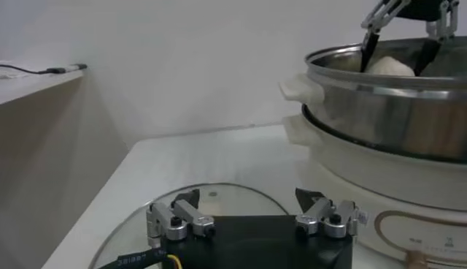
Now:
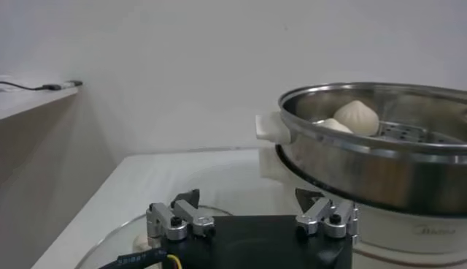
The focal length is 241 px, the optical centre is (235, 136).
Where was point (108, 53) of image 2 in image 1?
[111, 32]
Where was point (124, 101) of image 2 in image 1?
[131, 83]
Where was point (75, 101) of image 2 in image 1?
[81, 85]
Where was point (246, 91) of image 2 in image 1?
[259, 63]
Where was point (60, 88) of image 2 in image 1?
[64, 71]
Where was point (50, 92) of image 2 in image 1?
[54, 76]
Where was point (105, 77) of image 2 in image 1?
[110, 58]
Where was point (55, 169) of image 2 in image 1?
[66, 158]
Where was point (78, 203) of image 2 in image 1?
[93, 191]
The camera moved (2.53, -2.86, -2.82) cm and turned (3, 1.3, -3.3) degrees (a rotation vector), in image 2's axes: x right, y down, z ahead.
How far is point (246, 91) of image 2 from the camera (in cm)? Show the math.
Match in image 1: (259, 63)
Lens distortion: small
Corrected for the turn = (259, 63) rotated by (-3, -1.3, 3.3) degrees = (257, 78)
Parallax in y = 78 − 91 = -13 px
Pixels from centre = 78 − 136 = -58 px
Depth = (focal length × move down − pixels from centre × move ahead) / parallax = (241 × (-2.86) − (-58) × (-2.82)) / (-13) = (-689.26 − 163.56) / (-13) = -852.82 / (-13) = 65.6 cm
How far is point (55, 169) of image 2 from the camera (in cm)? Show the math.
Match in image 1: (66, 158)
Lens distortion: small
Corrected for the turn = (66, 158) rotated by (-3, -1.3, 3.3) degrees = (55, 161)
Parallax in y = 161 − 169 = -8 px, too small to triangulate
Estimated depth ≈ 73.0 cm
